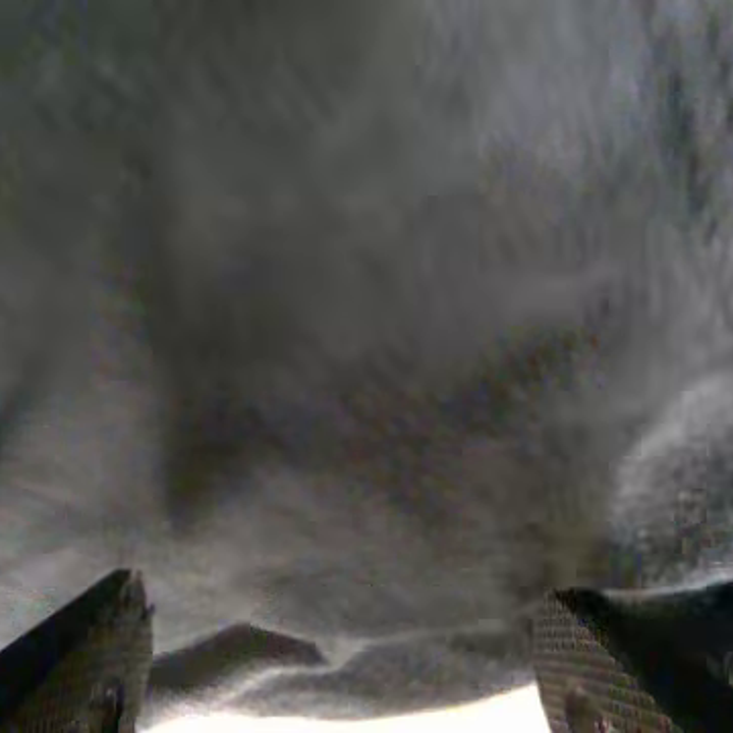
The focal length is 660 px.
Determine the lateral and vertical displacement of the end effector required to align it with the dark cloth at pixel (349, 306) in the gripper's frame. No need to be exact.
Right 0 cm; up 5 cm.

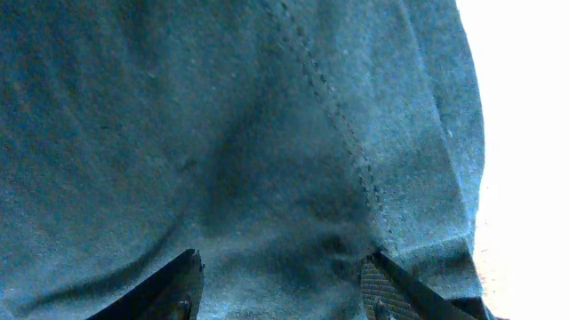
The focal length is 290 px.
Determine the lateral and vertical displacement of the end effector required to align it with the stitched hem at pixel (356, 169) in the gripper's frame. No need to be exact.
Right 2 cm; up 4 cm.

